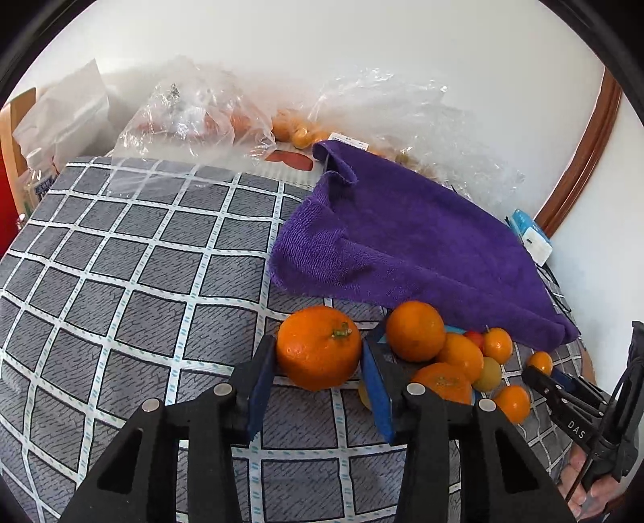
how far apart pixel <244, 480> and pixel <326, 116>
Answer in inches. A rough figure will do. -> 16
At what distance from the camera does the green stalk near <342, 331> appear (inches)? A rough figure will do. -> 4
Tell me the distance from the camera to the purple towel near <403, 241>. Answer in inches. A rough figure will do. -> 9
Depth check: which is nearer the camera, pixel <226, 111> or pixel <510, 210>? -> pixel <226, 111>
